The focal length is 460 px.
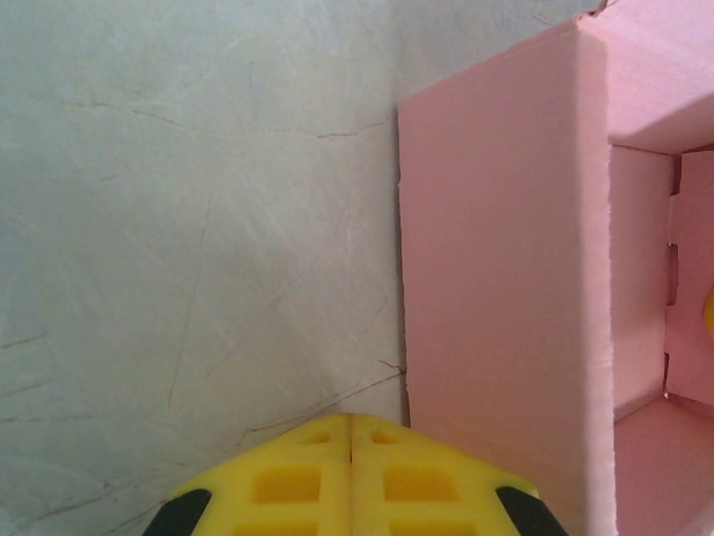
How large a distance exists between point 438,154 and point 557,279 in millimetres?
33

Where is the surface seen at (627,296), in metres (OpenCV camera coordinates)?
(0.096, 0.010, 0.164)

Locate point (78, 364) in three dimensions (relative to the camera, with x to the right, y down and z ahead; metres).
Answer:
(-0.041, 0.014, 0.065)

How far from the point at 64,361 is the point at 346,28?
77 millimetres

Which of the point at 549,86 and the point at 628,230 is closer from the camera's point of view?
the point at 549,86

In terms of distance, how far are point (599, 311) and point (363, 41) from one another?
0.067m

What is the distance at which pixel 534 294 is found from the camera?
2.88 inches

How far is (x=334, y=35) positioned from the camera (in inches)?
3.46

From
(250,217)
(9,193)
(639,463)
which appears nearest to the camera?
(9,193)

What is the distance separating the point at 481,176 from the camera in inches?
3.15

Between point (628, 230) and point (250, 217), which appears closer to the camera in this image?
point (250, 217)

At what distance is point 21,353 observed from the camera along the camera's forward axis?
2.40 inches

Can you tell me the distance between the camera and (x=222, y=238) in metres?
0.077

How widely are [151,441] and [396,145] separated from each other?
73 mm

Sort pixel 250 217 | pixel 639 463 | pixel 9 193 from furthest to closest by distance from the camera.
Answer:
pixel 639 463 > pixel 250 217 > pixel 9 193

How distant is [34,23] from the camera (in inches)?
2.35

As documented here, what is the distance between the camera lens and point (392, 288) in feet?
0.329

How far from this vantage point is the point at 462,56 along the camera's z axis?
0.109 m

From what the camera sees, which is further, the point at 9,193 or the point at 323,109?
the point at 323,109

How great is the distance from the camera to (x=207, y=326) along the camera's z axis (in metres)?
0.076

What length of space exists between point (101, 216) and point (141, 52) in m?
0.026

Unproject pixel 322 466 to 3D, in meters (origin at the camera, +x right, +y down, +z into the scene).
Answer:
(-0.005, 0.031, 0.070)

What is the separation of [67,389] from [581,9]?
164mm
